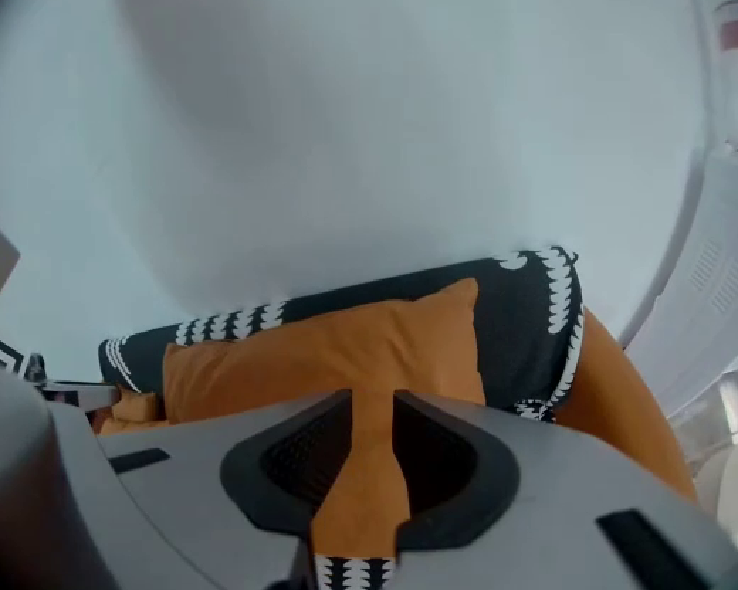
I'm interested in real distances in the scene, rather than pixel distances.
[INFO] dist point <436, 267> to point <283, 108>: 25.9 cm.
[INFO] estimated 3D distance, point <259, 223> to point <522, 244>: 35.5 cm.
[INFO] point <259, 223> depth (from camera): 24.9 cm.
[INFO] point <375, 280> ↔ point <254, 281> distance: 18.7 cm.
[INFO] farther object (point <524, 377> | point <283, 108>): Point <524, 377>.
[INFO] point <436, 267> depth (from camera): 28.0 cm.
